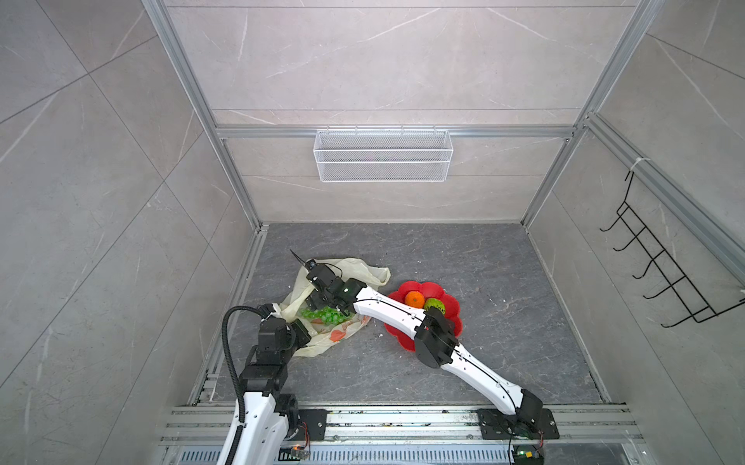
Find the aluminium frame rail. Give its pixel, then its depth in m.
(261, 229), 1.243 m
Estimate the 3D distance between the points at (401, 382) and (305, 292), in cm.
38.5
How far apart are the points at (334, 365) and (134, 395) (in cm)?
47.8
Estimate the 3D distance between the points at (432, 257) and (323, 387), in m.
0.601
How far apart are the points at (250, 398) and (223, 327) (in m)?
0.153
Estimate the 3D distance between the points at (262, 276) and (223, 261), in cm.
14.1
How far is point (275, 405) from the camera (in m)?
0.570
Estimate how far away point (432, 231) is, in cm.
120.8
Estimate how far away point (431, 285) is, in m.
1.002
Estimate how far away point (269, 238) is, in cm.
118.3
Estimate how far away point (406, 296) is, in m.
0.956
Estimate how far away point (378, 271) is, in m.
0.960
